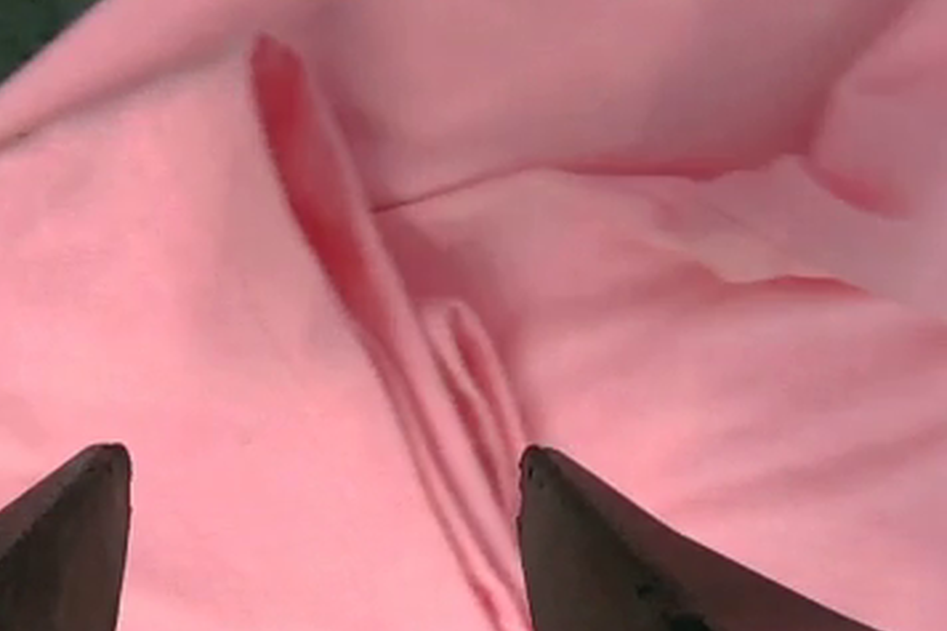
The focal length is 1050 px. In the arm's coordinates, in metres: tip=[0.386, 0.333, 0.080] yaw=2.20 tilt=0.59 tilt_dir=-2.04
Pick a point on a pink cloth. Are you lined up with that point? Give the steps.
Pink cloth: at (695, 134)
Going straight down, the gripper lands at: (396, 354)
Gap right in the image ≈ 0.048 m
Gap up in the image ≈ 0.040 m
Image right, in the arm's axes = (cos(yaw), sin(yaw)) = (cos(2.20), sin(2.20)) = (-0.589, 0.808)
Image up, in the arm's axes = (-sin(yaw), cos(yaw)) = (-0.808, -0.589)
Move = gap right × image right + gap up × image up = 0.048 × (-0.589, 0.808) + 0.040 × (-0.808, -0.589) = (-0.061, 0.015) m
Goal = tip + move = (0.386, 0.333) + (-0.061, 0.015) = (0.325, 0.348) m
Length of the move = √((-0.061)² + 0.015²) = 0.063 m
Lined up (within 0.02 m)? 0.063 ≥ 0.02, so no
